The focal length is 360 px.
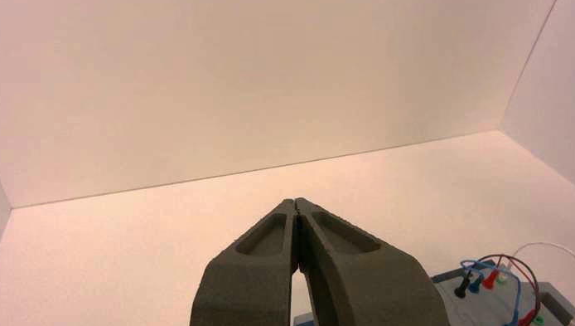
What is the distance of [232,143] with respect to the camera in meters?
0.701

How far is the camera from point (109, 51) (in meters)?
0.525

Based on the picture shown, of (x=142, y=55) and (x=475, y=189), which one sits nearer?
(x=142, y=55)

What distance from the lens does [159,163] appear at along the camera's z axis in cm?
67.4

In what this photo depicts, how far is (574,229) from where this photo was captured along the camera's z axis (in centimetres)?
68.3

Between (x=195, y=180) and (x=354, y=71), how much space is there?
381 mm

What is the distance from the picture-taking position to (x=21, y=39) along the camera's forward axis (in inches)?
18.75

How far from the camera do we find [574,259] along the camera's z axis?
622 mm

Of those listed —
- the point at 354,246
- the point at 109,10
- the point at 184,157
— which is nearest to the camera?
the point at 354,246

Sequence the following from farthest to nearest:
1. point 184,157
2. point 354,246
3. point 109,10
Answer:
point 184,157, point 109,10, point 354,246

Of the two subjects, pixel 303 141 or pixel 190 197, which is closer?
pixel 190 197

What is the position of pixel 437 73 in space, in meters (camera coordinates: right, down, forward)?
(0.316, -0.189, 0.763)

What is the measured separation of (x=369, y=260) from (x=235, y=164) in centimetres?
66.1

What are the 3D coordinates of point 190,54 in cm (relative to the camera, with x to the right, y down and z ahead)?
(-15.7, -17.5, 56.7)

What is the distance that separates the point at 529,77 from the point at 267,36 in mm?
637

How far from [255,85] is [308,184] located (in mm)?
230

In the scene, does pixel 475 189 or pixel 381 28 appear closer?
pixel 381 28

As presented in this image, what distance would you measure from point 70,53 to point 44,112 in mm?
112

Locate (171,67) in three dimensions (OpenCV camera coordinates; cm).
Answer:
(-18.8, -15.5, 57.1)

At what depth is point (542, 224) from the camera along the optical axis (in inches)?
27.06

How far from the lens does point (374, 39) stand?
0.663 metres

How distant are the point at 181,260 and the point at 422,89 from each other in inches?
23.33

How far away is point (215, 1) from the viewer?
1.742 ft
